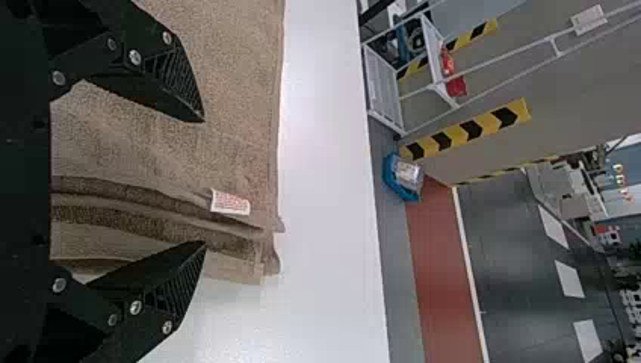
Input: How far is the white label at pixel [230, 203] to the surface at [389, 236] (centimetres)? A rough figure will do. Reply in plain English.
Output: 174 cm
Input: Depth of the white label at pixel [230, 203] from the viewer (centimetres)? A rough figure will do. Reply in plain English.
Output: 22 cm from the camera.
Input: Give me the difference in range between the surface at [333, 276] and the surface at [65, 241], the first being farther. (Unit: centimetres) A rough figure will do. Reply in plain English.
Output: Something like 13 cm.
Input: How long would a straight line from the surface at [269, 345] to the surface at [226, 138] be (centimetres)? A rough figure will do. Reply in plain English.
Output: The distance is about 15 cm.
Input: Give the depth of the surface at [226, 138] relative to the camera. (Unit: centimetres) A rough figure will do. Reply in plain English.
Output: Close to 24 cm.
